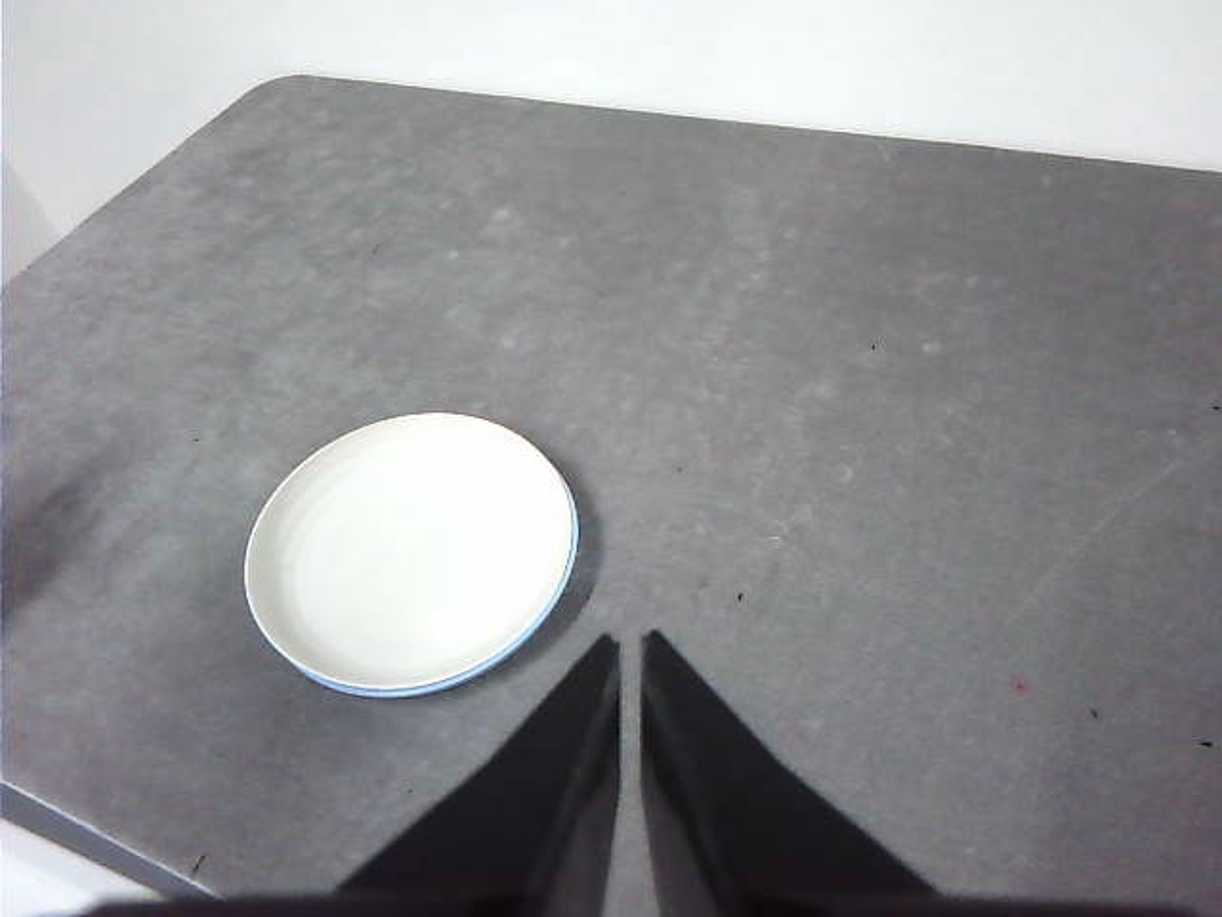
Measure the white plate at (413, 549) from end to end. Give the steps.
Real span ≈ 19.7 cm
Opposite edges: (298, 666), (525, 439)
Span in the image = sqrt((525 - 298)^2 + (666 - 439)^2) = 321 px
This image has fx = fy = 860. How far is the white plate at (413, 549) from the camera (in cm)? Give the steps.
Depth = focal length * real span / span in the image = 860 * 19.7 / 321 = 52.8 cm
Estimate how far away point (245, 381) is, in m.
0.694
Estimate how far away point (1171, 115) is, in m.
0.722
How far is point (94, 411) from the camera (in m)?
0.688
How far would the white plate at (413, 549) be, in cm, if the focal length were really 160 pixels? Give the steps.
Depth = focal length * real span / span in the image = 160 * 19.7 / 321 = 9.8 cm
